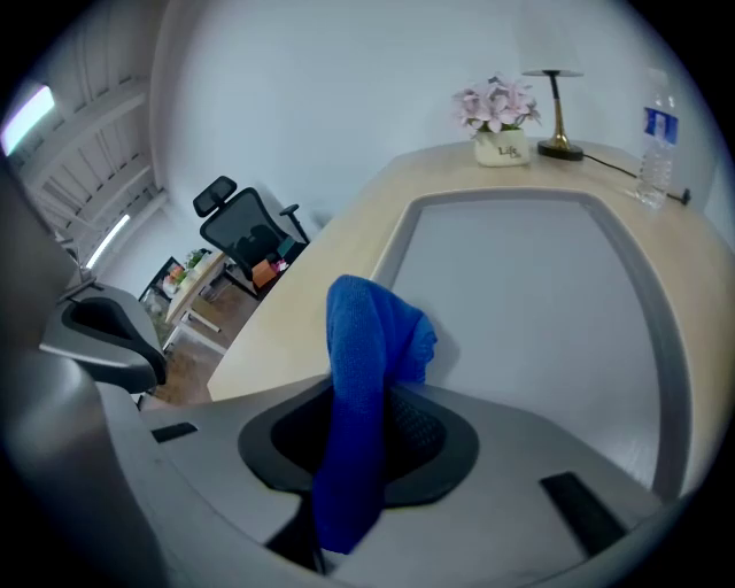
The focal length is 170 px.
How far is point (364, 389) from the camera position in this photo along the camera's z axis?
81 millimetres

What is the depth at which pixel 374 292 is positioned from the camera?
115 millimetres

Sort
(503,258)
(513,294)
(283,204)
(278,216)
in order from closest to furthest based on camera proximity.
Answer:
(513,294) → (503,258) → (283,204) → (278,216)

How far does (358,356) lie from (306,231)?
153.6 centimetres

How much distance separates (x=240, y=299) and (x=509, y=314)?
9.594ft

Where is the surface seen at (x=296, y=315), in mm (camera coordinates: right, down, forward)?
(-89, 31, 221)

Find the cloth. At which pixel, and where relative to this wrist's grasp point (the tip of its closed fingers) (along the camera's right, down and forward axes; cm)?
(369, 369), offset (1.0, -1.2, -1.8)

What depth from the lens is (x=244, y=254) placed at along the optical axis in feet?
3.73

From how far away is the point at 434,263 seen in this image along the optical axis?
6.28 inches

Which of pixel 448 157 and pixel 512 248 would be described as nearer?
pixel 512 248

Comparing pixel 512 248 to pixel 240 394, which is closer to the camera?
pixel 512 248

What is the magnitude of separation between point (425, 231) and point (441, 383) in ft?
0.55

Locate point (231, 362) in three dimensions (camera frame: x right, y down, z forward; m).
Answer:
(-0.203, 0.108, 0.218)

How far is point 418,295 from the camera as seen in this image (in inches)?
5.68

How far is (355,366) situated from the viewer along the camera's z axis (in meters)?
0.09

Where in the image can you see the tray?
(540, 299)

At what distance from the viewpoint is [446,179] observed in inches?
12.28

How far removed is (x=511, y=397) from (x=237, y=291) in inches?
132.81

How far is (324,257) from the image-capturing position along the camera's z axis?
28.9 centimetres
